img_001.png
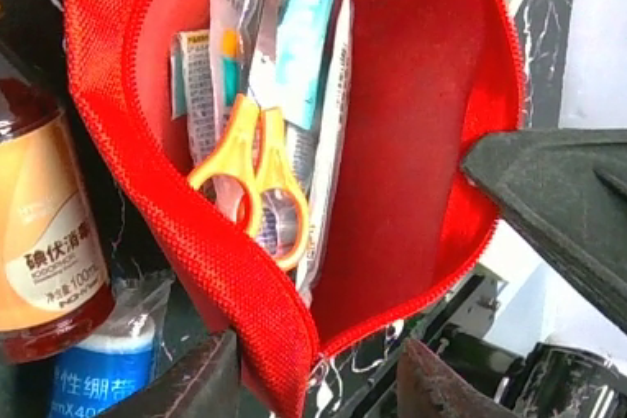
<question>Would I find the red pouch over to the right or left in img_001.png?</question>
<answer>right</answer>
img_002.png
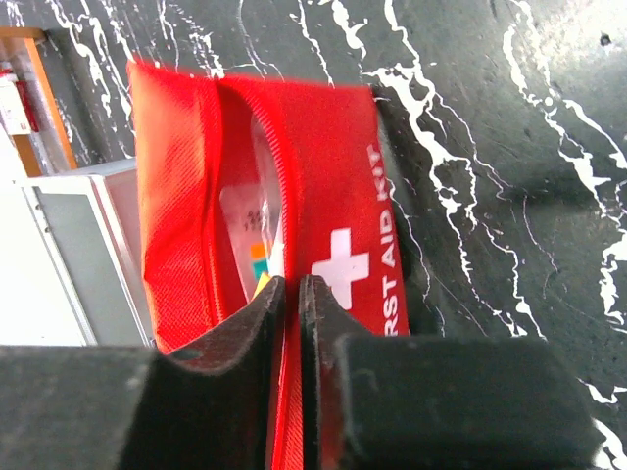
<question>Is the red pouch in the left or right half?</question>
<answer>left</answer>
